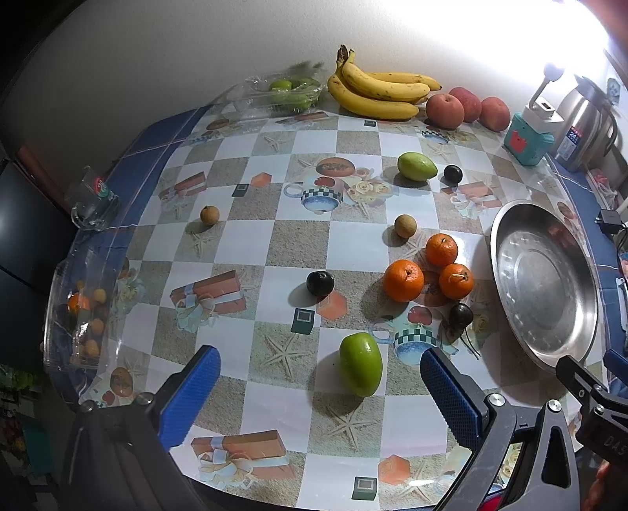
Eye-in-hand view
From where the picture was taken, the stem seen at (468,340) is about 211 mm away.
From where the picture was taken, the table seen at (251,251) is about 273 mm away.
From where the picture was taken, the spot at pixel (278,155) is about 334 mm away.
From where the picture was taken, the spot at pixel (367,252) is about 260 mm away.
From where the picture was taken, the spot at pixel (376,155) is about 317 mm away.
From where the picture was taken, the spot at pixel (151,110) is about 442 mm away.
